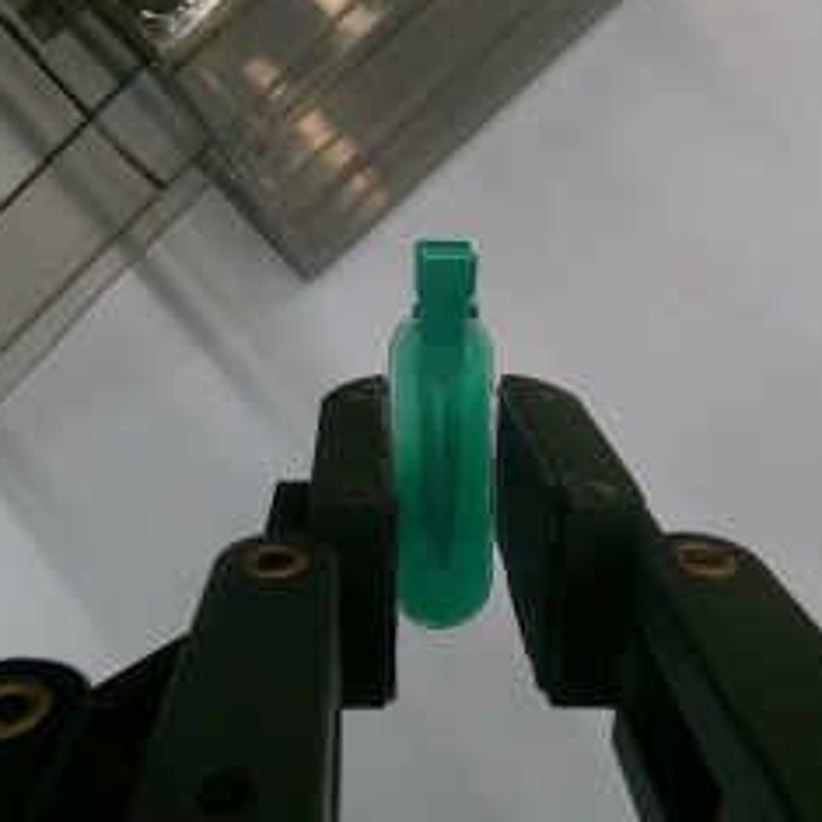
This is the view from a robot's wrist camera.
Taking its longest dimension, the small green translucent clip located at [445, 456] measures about 2 inches.
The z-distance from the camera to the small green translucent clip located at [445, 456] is 4 inches.
